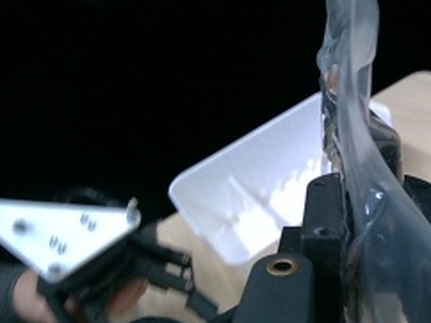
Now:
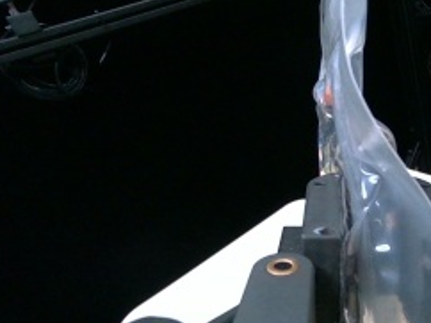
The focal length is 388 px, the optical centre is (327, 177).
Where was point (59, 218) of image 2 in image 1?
[117, 123]
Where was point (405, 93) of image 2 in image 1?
out of view
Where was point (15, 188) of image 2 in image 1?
[78, 93]
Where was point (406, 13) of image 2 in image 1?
out of view
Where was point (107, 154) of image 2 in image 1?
[156, 64]
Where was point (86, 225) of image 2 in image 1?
[140, 131]
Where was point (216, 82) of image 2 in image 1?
out of view
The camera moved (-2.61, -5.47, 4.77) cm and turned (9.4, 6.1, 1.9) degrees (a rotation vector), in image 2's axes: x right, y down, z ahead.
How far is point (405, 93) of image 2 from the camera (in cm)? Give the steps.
Match in image 1: out of view, so can't triangulate
Estimated depth ≈ 145.0 cm
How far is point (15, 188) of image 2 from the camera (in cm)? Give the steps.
Match in image 1: (78, 93)
Lens distortion: too large to triangulate
Estimated depth ≈ 81.2 cm
